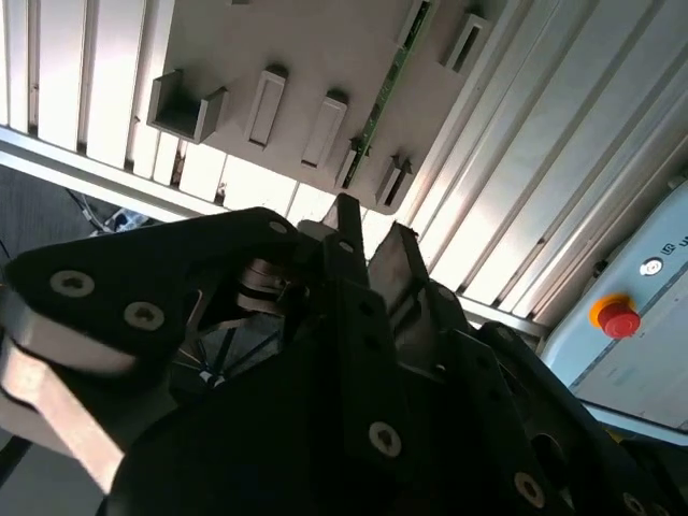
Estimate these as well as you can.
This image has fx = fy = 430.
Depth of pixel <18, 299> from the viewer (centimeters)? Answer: 6.5 centimeters
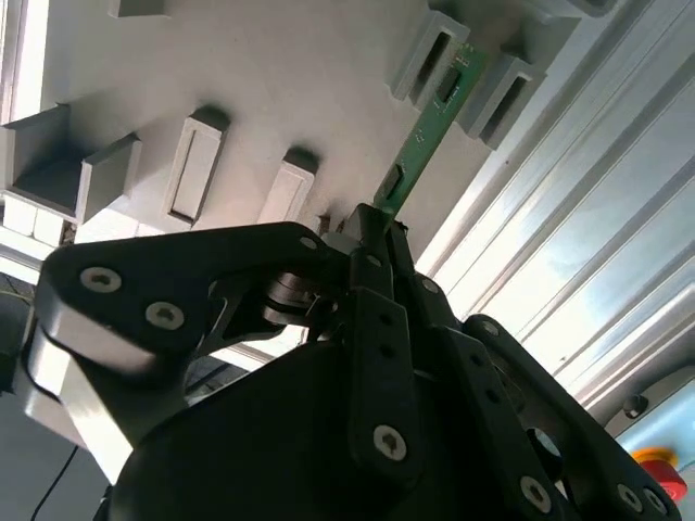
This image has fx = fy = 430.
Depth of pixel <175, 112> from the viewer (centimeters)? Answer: 20.5 centimeters
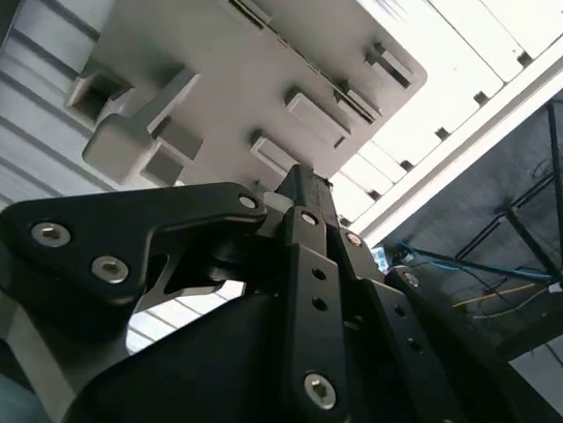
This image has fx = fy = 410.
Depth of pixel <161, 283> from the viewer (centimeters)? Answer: 10.0 centimeters
